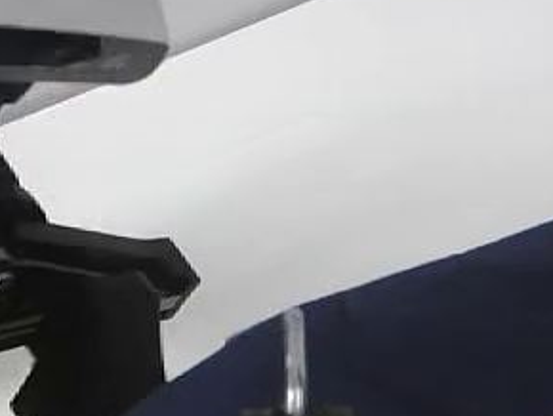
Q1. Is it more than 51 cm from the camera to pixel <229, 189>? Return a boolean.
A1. true

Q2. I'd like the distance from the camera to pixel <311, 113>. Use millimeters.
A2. about 708 mm

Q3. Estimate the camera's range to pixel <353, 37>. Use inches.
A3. about 30.7 in

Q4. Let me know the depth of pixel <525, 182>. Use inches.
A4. about 22.9 in

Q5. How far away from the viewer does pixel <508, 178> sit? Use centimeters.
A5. about 59.0 cm

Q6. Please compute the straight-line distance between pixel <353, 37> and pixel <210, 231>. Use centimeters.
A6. about 24.2 cm

